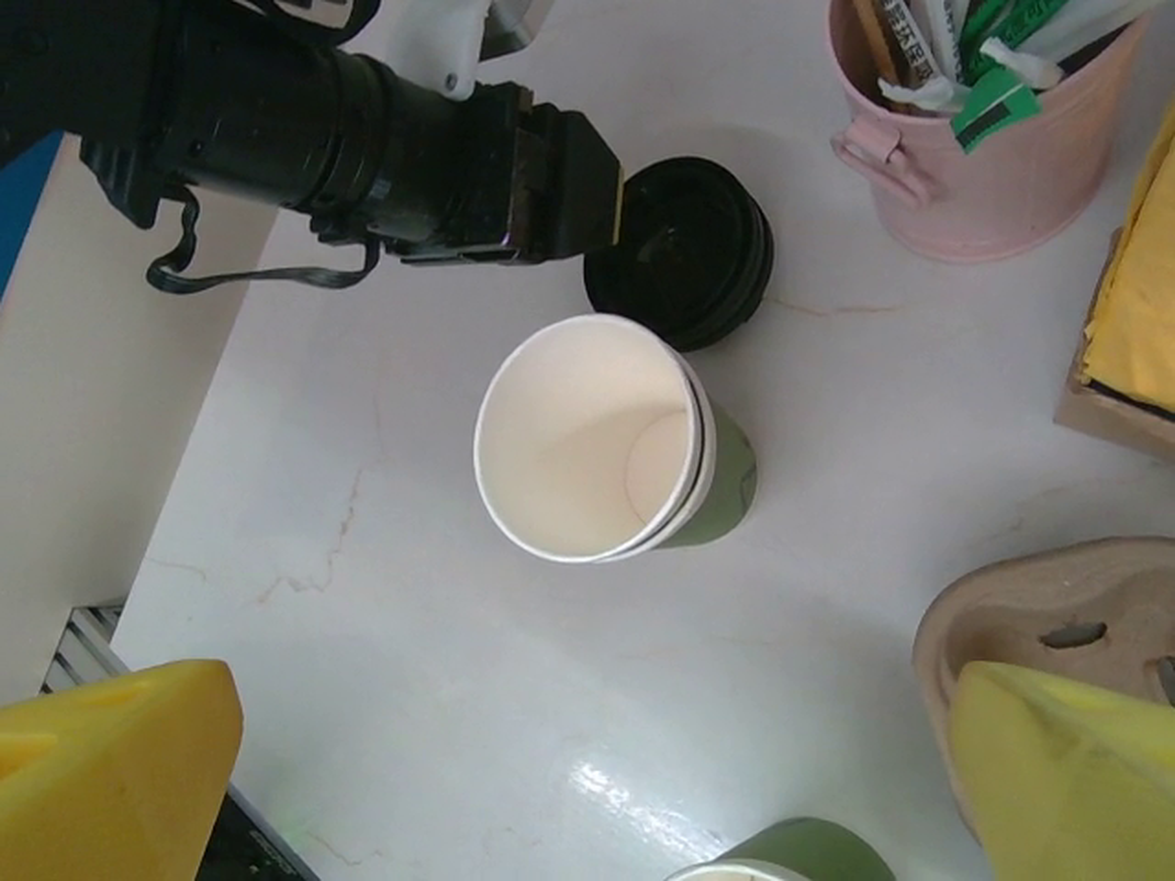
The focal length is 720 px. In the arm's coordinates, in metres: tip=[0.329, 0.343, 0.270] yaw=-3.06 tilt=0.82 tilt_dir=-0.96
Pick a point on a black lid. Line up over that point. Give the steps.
Black lid: pixel (687, 274)
Where the gripper would land: (867, 633)
Gap right in the image ≈ -0.067 m
Gap up in the image ≈ 0.169 m
Image right, in the arm's axes = (cos(yaw), sin(yaw)) = (cos(-3.06), sin(-3.06)) = (-0.997, -0.082)
Image up, in the arm's axes = (-sin(yaw), cos(yaw)) = (0.082, -0.997)
Move = gap right * image right + gap up * image up = -0.067 * (-0.997, -0.082) + 0.169 * (0.082, -0.997) = (0.081, -0.163) m
Target = tip + move = (0.329, 0.343) + (0.081, -0.163) = (0.410, 0.180) m
Length of the move = sqrt(0.081^2 + (-0.163)^2) = 0.182 m
Lined up already (within 0.02 m)? 0.182 >= 0.02, so no
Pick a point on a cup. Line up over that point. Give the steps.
Cup: pixel (606, 454)
Where the gripper would land: (867, 633)
Gap right in the image ≈ -0.107 m
Gap up in the image ≈ 0.081 m
Image right, in the arm's axes = (cos(yaw), sin(yaw)) = (cos(-3.06), sin(-3.06)) = (-0.997, -0.082)
Image up, in the arm's axes = (-sin(yaw), cos(yaw)) = (0.082, -0.997)
Move = gap right * image right + gap up * image up = -0.107 * (-0.997, -0.082) + 0.081 * (0.082, -0.997) = (0.113, -0.072) m
Target = tip + move = (0.329, 0.343) + (0.113, -0.072) = (0.442, 0.271) m
Length of the move = sqrt(0.113^2 + (-0.072)^2) = 0.134 m
Lined up already (within 0.02 m)? 0.134 >= 0.02, so no
